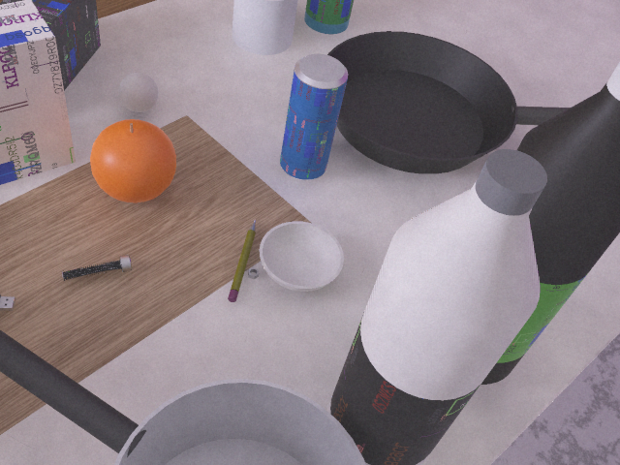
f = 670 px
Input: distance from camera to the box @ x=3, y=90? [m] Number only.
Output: 0.598
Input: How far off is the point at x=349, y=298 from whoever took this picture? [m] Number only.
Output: 0.647
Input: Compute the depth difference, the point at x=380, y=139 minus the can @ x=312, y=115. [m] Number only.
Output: 0.131
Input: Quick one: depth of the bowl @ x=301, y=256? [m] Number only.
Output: 0.666
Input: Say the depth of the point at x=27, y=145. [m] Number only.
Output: 0.657
